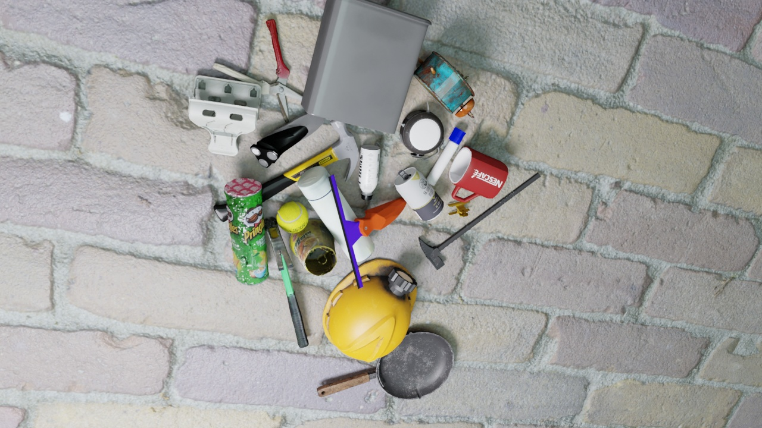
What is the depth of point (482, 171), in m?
1.157
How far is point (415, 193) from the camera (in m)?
1.152
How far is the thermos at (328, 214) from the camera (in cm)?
114.2
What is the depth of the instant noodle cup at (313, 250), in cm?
115.5
